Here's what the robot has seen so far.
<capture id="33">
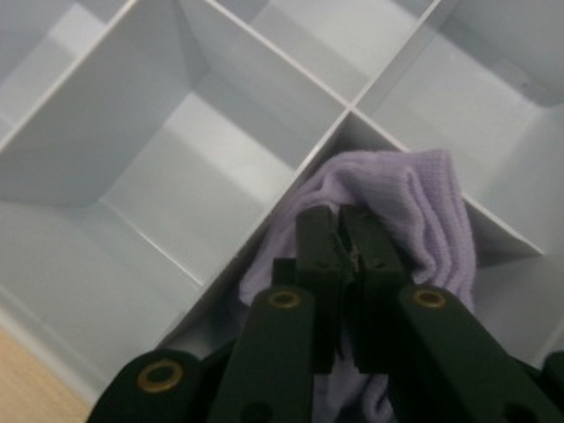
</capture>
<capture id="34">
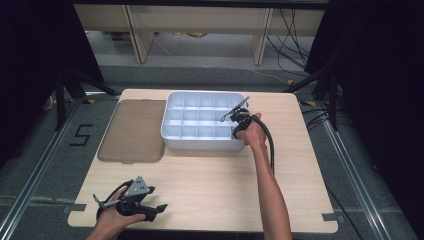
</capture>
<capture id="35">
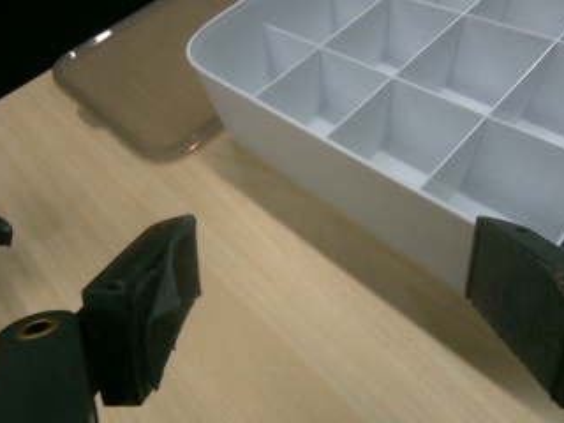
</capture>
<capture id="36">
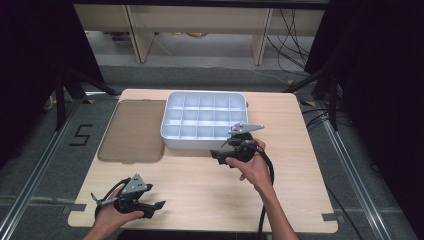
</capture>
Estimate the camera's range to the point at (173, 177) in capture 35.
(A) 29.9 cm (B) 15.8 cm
A
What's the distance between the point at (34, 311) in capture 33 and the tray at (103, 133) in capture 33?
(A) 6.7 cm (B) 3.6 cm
A
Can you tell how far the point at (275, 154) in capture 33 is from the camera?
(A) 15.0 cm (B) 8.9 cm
A
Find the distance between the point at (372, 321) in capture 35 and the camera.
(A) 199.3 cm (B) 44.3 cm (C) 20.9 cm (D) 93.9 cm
C
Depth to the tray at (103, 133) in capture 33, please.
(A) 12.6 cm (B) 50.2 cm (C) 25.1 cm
A
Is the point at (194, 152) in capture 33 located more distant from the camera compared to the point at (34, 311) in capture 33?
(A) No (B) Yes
B
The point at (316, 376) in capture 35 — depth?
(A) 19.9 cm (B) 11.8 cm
A
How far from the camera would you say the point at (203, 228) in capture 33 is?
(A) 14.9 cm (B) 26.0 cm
A
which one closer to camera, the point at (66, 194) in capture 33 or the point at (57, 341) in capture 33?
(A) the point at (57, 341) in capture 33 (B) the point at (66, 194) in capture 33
A
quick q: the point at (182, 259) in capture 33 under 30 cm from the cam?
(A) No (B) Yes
B
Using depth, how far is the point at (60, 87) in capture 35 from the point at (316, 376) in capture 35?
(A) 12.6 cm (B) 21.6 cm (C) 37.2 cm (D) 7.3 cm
C
